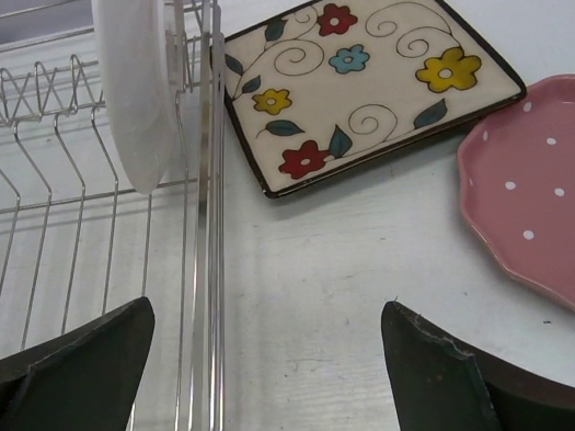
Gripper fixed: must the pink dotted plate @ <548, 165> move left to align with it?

yes

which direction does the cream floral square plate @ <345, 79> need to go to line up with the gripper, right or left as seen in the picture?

left

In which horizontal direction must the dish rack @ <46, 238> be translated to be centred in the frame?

right

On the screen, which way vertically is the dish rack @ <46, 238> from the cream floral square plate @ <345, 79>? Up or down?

down

